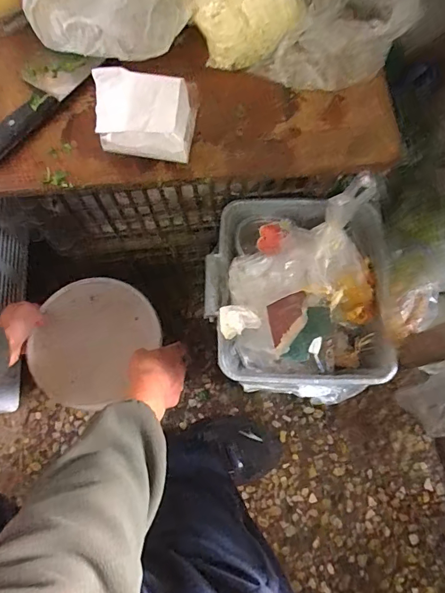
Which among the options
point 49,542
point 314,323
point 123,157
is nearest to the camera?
point 49,542

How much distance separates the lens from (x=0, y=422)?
844 mm

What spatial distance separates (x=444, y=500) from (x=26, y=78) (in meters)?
0.93

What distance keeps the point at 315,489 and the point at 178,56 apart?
29.27 inches

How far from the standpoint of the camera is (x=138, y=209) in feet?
2.02

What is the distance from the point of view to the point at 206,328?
869 mm

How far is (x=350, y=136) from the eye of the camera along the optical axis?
46.2 cm

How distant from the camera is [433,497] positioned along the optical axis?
0.78 metres

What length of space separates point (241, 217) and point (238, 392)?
0.38 meters

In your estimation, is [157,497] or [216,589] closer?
[216,589]

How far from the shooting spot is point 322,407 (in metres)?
0.84

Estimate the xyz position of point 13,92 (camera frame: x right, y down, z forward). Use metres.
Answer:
(-0.245, -0.238, 0.482)

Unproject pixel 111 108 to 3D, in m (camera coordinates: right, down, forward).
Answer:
(-0.106, -0.180, 0.398)

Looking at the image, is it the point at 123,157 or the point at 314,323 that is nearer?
the point at 123,157

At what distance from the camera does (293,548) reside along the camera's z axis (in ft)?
2.52

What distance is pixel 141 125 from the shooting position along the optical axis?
0.39 m

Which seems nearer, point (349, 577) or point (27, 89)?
point (27, 89)

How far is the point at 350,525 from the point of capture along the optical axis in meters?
0.78

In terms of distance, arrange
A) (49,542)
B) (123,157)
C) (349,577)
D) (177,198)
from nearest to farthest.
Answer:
(49,542) → (123,157) → (177,198) → (349,577)

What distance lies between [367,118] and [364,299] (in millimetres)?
227

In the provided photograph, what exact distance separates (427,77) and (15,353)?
85.5 cm

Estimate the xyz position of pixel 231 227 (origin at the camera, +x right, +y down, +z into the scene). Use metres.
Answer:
(0.013, -0.103, 0.624)
